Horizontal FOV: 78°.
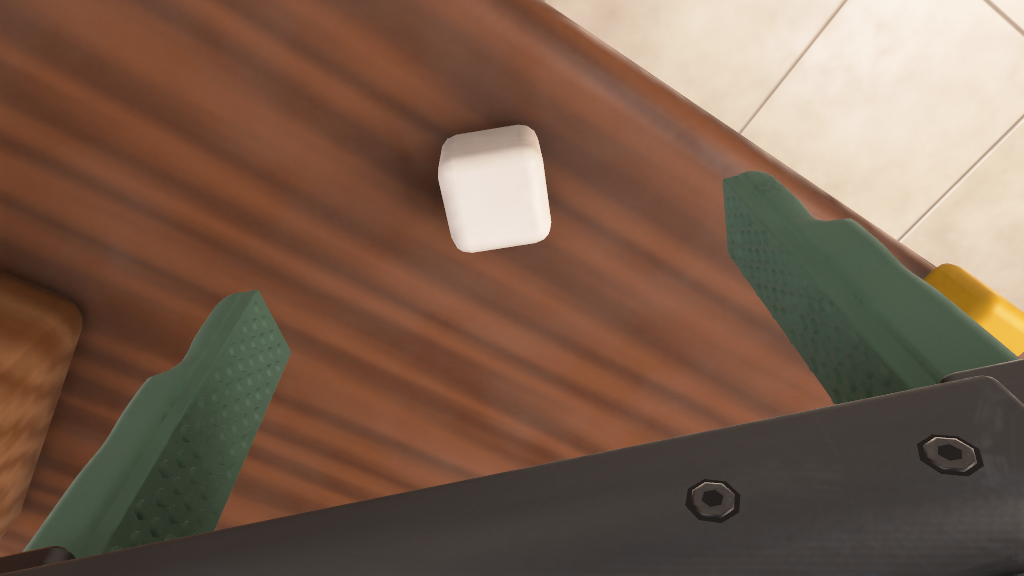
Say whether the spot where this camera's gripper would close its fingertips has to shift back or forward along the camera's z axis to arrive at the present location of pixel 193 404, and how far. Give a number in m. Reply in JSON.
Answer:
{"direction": "back", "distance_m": 0.035}

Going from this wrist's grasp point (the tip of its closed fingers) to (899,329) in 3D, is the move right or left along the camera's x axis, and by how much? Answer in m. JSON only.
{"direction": "right", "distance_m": 0.058}

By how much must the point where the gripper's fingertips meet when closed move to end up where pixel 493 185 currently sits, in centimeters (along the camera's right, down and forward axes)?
(-0.1, -2.7, 4.1)

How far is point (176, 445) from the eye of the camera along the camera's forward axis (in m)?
0.111

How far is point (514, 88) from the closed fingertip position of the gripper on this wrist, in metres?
0.086

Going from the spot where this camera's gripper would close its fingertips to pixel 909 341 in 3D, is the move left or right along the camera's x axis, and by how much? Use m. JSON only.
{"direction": "right", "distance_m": 0.058}

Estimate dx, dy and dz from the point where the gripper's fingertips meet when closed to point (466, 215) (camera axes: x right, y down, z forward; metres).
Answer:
(-0.010, -0.018, 0.046)

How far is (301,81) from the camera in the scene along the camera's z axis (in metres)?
0.208

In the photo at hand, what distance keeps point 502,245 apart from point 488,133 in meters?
0.037

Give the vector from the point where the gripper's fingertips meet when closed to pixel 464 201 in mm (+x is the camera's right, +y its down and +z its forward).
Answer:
(-10, -22, 43)

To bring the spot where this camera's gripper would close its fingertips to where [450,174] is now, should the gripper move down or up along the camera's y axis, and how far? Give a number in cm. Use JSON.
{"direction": "up", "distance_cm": 3.0}

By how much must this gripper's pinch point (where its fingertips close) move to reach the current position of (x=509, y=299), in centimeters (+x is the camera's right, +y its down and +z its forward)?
(0.4, 0.9, 10.1)

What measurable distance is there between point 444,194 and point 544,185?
1.23 inches

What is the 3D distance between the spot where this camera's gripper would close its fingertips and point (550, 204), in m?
0.087

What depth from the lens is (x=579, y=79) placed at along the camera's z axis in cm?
21.1

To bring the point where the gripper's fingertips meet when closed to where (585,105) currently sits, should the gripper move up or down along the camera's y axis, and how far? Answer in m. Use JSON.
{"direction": "up", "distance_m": 0.058}

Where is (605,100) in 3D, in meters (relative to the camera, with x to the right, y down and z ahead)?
(0.032, -0.063, 0.215)

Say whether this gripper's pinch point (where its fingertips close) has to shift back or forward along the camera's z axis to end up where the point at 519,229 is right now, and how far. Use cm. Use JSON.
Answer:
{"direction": "forward", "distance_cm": 4.9}

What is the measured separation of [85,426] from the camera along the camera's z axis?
0.279m

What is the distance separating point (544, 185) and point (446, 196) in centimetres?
3.1
